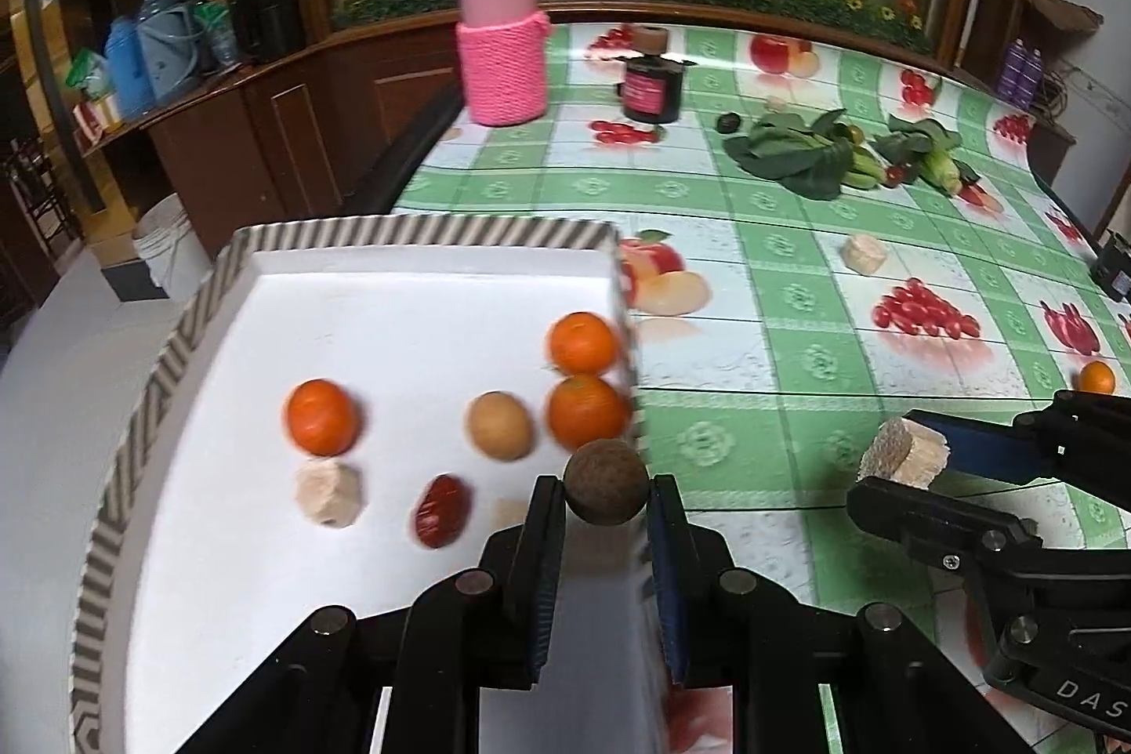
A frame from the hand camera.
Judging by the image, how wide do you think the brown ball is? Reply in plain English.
2.0 centimeters
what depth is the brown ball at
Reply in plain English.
About 11.3 centimeters from the camera.
